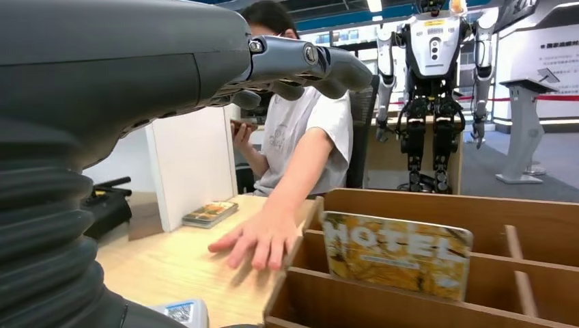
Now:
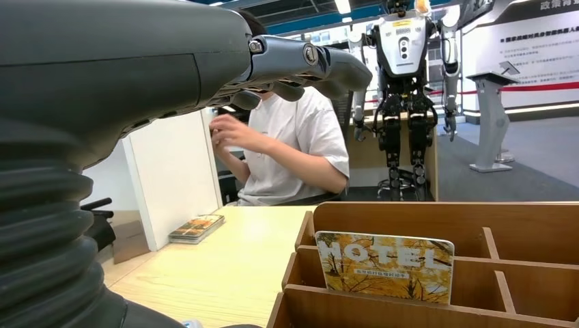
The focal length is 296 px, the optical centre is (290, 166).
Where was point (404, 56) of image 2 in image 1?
[434, 57]
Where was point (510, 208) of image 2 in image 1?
[538, 207]
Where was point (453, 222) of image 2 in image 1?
[472, 217]
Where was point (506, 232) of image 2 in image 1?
[532, 233]
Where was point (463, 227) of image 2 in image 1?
[484, 223]
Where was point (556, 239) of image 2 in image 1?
out of view
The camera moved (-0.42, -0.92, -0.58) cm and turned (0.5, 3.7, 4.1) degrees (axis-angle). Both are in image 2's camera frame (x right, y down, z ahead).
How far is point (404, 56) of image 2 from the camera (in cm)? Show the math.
In image 1: (434, 57)
Lens distortion: small
Without the rotation = (434, 57) rotated by (-0.5, -3.7, -4.1) degrees = (403, 54)
Disparity in y = 54 - 56 = -2 px, too small to triangulate
Depth ~ 152.4 cm
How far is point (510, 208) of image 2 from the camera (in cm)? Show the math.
In image 1: (538, 207)
Lens distortion: small
Without the rotation = (538, 207) rotated by (-0.5, -3.7, -4.1) degrees = (510, 191)
Disparity in y = 191 - 208 = -17 px
Pixels from centre = 191 - 166 = 25 px
Depth = (focal length * move down - pixels from centre * move ahead) / disparity = (296 * (-0.92) - 25 * (-0.58)) / (-17) = (-272.32 - (-14.5)) / (-17) = -257.82 / (-17) = 15.2 cm
